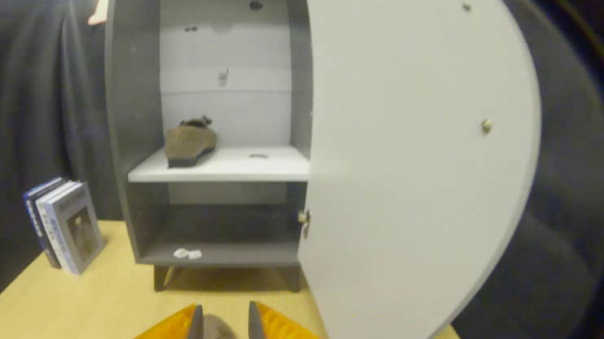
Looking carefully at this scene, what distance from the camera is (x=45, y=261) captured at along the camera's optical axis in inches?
17.70

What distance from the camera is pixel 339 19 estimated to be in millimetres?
311

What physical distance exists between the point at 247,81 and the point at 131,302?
0.688 meters

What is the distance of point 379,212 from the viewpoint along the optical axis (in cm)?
26.4

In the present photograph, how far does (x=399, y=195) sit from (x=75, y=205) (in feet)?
2.364

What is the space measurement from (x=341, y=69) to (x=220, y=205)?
57.2cm

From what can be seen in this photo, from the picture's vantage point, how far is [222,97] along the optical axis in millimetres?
654

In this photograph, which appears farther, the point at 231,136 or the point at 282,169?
the point at 231,136

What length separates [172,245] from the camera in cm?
49.7

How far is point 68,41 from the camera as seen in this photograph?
0.624 meters

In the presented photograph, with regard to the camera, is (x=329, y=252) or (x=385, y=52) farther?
(x=329, y=252)

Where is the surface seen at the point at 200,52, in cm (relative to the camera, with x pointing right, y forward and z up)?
(-23.9, 61.0, 36.6)

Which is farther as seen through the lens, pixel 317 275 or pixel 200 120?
pixel 200 120

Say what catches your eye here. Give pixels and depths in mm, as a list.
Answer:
- shoe cabinet (132, 103): 420 mm
- wooden table (67, 315): 318 mm
- door (409, 136): 222 mm

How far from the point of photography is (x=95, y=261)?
0.530 meters

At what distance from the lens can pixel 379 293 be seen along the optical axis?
9.48 inches

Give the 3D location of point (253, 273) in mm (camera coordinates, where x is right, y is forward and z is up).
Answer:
(-114, 625, -304)

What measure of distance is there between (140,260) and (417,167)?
521 millimetres
